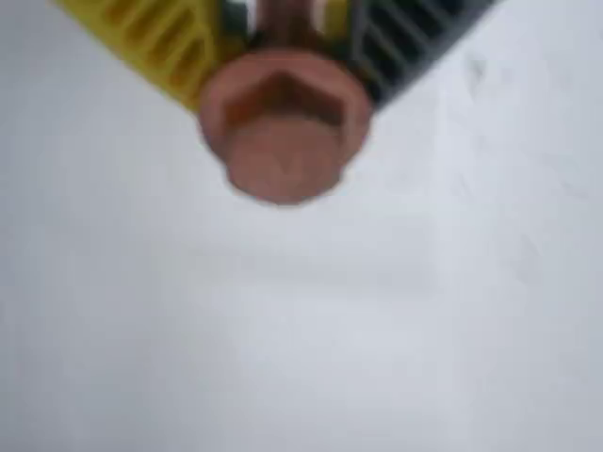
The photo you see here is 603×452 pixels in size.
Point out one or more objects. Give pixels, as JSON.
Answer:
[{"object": "copper bolt", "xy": [284, 132]}]

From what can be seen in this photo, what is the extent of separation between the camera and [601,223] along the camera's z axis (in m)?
0.232

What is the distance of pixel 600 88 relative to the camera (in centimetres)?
22.7
